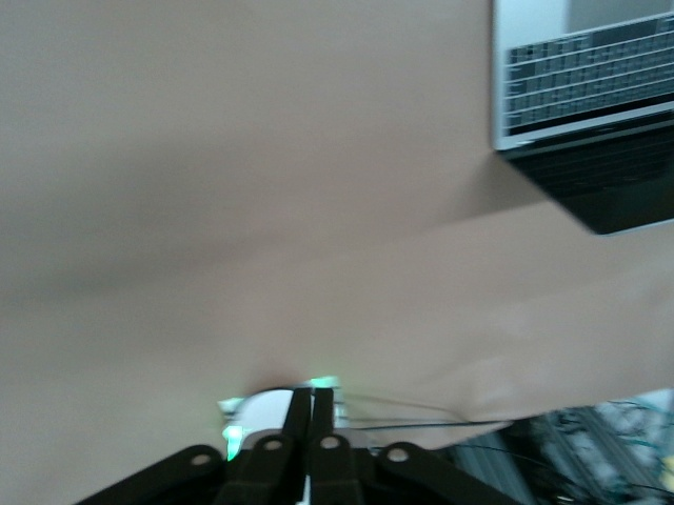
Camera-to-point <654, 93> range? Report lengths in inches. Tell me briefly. I'd estimate 20.4 inches.
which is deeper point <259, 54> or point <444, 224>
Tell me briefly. Point <444, 224> lies farther out.
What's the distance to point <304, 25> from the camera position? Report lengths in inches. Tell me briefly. 17.0 inches or so.
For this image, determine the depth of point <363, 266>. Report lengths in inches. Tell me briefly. 23.1 inches from the camera.
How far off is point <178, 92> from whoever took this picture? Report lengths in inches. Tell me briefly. I'd say 17.5 inches.
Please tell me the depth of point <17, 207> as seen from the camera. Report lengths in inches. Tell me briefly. It's about 18.9 inches away.
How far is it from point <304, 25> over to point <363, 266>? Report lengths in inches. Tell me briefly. I get 12.3 inches.
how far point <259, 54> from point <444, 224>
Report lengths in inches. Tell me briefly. About 12.7 inches, straight-line.
